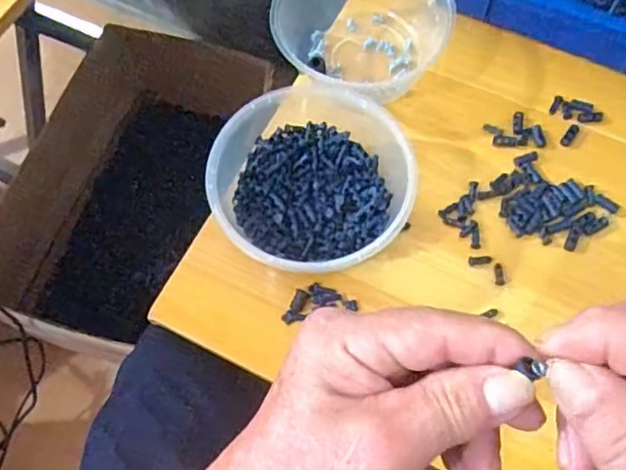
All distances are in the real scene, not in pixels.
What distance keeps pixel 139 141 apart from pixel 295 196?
66.4 cm

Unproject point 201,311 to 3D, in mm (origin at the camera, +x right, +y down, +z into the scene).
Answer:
(-84, 58, 440)

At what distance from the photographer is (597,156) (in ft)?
1.51

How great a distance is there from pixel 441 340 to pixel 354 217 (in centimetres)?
23.4

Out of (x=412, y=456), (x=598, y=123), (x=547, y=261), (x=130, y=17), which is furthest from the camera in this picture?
(x=130, y=17)

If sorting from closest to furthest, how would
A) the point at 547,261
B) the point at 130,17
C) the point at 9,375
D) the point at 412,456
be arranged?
the point at 412,456 → the point at 547,261 → the point at 9,375 → the point at 130,17

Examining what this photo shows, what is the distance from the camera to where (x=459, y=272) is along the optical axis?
431 millimetres

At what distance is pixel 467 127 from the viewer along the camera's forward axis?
0.47 metres

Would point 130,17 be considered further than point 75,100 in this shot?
Yes

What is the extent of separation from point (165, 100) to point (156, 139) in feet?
0.23

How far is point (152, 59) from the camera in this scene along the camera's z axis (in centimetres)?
99.2

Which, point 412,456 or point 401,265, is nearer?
point 412,456

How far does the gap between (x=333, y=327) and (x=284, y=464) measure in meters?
0.05

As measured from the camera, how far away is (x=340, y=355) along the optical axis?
0.20 meters

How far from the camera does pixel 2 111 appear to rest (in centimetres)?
108.7

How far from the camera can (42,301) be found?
0.92 metres

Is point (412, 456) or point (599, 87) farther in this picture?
point (599, 87)

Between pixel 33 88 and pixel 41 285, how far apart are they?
0.30m

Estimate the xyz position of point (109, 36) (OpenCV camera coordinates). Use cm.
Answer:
(-32.0, -31.3, 92.3)

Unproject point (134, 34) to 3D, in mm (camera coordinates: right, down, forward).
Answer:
(-291, -326, 955)

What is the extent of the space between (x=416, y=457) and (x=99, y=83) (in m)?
0.89

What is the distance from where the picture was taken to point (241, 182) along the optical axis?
1.430 ft

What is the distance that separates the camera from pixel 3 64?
1055 mm
